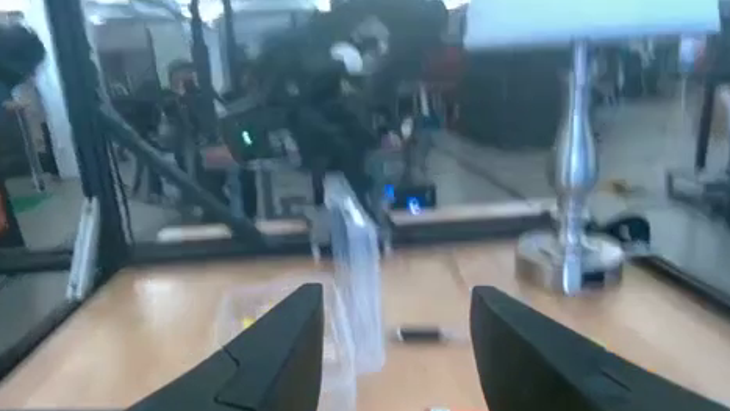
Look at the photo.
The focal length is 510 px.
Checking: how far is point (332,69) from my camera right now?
~627mm.
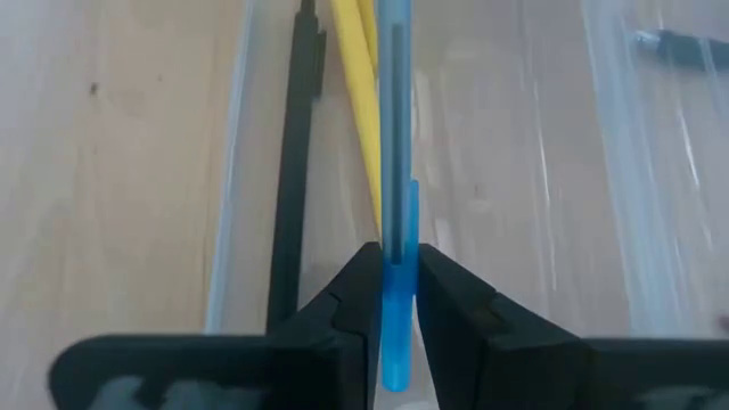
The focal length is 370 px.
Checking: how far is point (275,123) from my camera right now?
~145mm.
